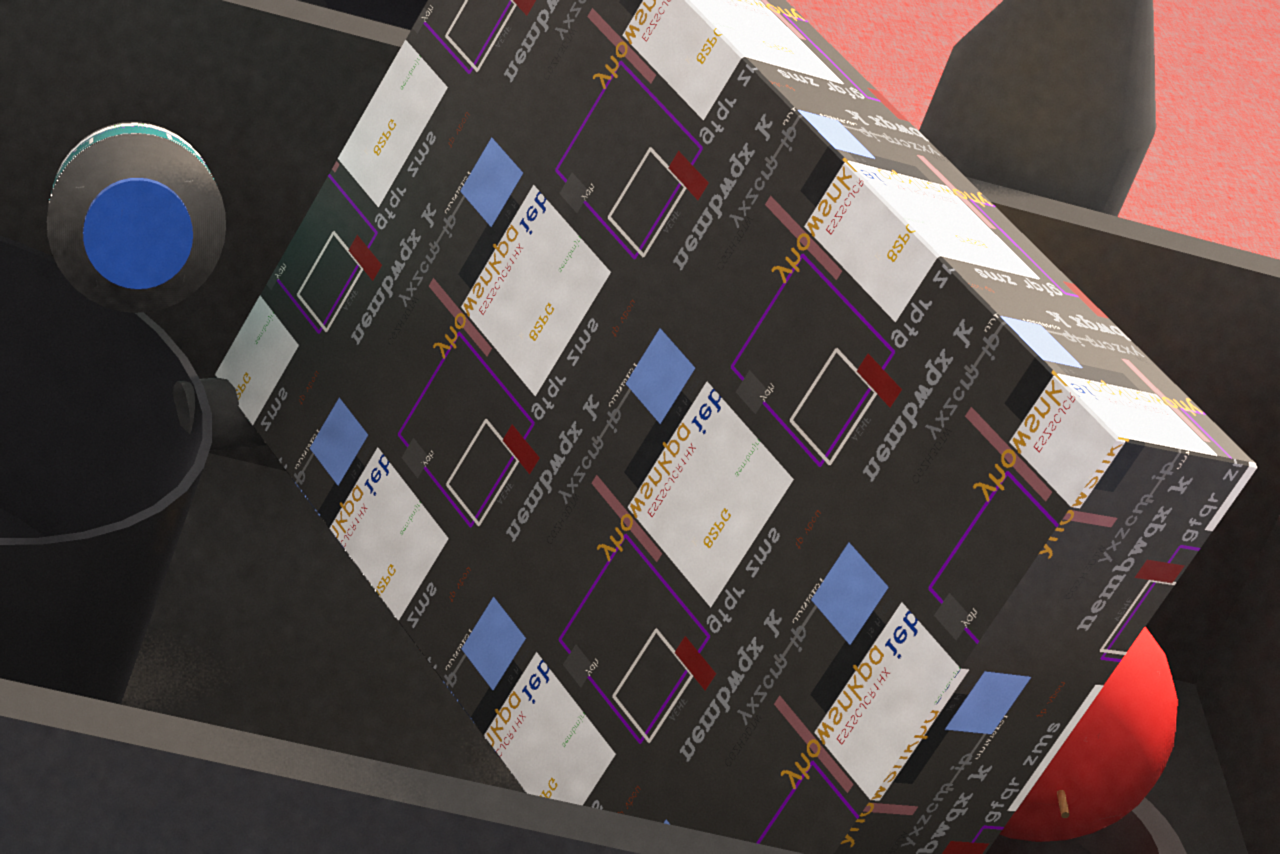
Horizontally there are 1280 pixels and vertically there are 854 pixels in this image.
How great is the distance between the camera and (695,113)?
0.996 meters

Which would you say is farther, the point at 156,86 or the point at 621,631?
the point at 156,86

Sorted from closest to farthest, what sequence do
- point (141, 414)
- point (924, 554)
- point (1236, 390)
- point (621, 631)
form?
point (924, 554) < point (621, 631) < point (141, 414) < point (1236, 390)

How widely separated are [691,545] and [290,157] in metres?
0.287

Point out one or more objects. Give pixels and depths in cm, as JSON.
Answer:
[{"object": "bottle", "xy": [135, 218], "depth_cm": 102.1}]

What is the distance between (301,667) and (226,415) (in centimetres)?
10.3

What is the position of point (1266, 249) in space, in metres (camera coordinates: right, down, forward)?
(0.653, -0.185, 3.869)

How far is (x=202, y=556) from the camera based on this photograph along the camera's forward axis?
1.214 m

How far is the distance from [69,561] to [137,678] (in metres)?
0.119

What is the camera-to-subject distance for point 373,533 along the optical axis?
3.506ft

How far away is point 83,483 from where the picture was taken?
1172 millimetres

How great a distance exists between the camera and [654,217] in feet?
3.290

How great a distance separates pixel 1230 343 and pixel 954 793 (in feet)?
1.210

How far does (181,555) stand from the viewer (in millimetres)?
1211

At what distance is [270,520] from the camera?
1244 mm

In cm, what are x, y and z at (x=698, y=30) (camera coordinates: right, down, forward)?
(1.6, -10.7, 100.0)

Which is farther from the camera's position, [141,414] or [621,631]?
[141,414]

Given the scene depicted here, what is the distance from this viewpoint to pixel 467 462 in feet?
3.425
